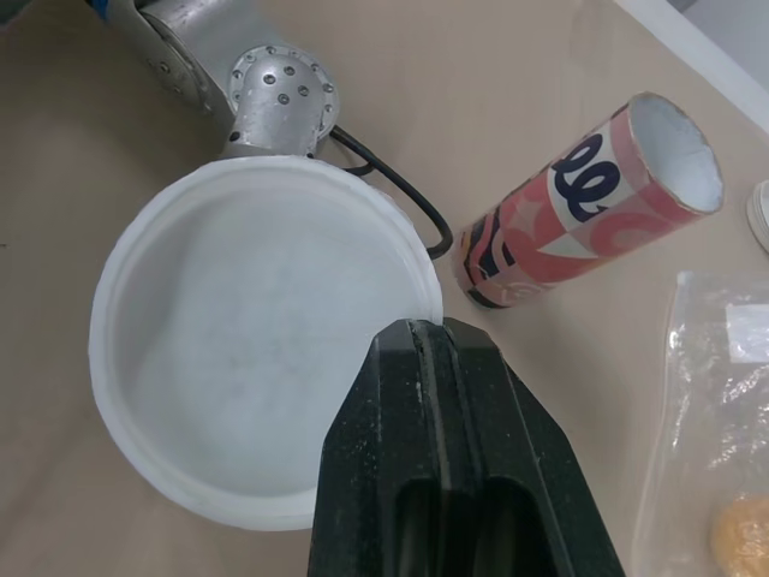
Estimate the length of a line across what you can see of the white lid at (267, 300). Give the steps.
Actual span: about 7.8 cm
Opposite edges: (150, 482), (348, 175)
Span in the image = sqrt((348 - 150)^2 + (482 - 175)^2) = 365 px
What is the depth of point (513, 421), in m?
0.063
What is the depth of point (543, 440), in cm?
6.2
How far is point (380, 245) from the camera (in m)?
0.108
